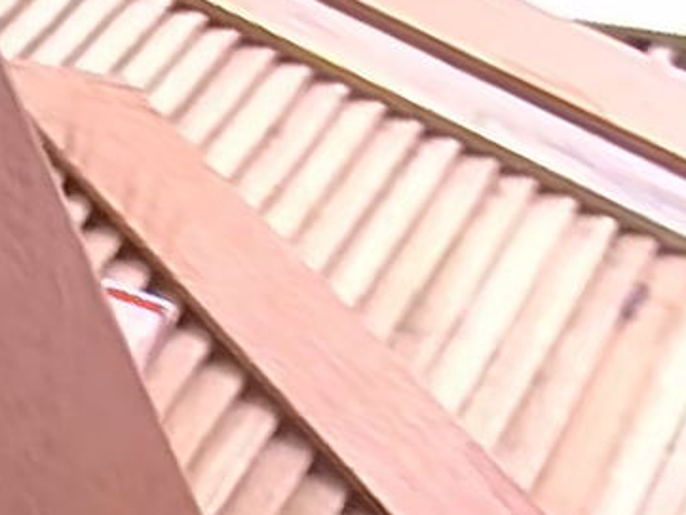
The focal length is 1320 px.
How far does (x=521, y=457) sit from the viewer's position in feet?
2.259

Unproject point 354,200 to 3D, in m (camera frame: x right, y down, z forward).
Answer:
(0.006, -0.033, 0.768)

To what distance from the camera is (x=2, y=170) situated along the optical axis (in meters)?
0.412

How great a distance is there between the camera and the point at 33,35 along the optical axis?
0.803m

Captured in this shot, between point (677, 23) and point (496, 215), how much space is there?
207.4 cm

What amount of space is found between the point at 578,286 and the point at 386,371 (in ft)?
0.434

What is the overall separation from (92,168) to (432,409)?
0.758 feet

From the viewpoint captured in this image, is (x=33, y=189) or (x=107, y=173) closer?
(x=33, y=189)

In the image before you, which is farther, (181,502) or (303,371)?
(303,371)

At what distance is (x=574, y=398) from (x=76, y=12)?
0.383m

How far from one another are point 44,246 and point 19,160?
2.8 centimetres

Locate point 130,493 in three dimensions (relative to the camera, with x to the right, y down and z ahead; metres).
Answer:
(-0.066, 0.073, 0.406)

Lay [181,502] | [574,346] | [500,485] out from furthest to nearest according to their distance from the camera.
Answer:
1. [574,346]
2. [500,485]
3. [181,502]

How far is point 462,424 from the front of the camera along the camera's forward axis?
2.288ft

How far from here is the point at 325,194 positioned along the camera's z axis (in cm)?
76.8

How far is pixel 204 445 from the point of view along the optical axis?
66.6 centimetres

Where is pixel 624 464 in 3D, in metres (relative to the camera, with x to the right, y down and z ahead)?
(0.144, 0.107, 0.697)

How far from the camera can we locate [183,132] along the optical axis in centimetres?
77.5

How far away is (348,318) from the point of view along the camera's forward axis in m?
0.717

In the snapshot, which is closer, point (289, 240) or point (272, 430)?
point (272, 430)

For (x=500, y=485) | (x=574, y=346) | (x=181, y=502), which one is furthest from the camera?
(x=574, y=346)

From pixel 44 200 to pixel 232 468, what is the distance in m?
0.279

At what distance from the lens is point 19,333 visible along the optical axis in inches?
16.04
